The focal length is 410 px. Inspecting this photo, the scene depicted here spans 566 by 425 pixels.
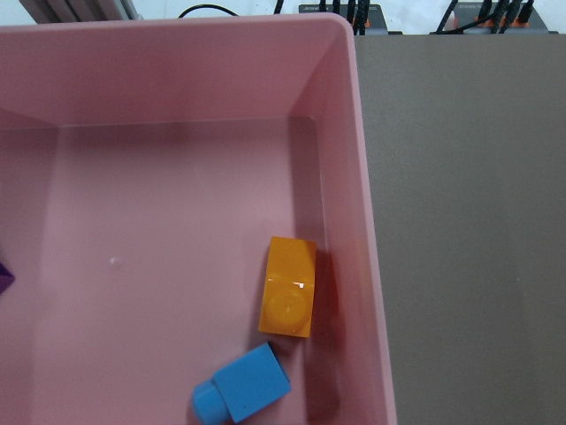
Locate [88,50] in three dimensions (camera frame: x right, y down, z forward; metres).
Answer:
(-0.118, -0.097, 0.246)

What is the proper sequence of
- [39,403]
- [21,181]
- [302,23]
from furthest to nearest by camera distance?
[21,181] > [39,403] > [302,23]

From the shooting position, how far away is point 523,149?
325 mm

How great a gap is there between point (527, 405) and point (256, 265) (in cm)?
20.6

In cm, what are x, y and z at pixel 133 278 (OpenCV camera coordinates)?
(-10.6, 4.8, 29.0)

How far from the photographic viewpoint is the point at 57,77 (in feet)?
0.880

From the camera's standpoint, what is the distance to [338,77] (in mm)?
250

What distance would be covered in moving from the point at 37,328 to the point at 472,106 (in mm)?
367

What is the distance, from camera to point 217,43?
0.810 feet

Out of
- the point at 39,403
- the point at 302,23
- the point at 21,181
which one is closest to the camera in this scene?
the point at 302,23

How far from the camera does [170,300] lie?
0.938 ft

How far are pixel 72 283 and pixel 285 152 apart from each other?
181 millimetres

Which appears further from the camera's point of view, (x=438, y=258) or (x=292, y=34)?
(x=438, y=258)

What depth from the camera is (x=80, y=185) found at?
30.8 cm

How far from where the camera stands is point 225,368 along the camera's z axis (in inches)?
9.74

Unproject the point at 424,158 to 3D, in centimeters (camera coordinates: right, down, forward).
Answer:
(11.0, -4.2, 32.1)

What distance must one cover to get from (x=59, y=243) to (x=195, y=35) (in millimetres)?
176

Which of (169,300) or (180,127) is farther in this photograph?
(180,127)

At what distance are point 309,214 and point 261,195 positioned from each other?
0.039 meters

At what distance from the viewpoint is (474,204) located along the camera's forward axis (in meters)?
0.311

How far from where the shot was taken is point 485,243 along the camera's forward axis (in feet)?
0.994

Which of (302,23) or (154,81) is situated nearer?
(302,23)

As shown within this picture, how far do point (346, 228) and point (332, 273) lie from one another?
5.2 centimetres
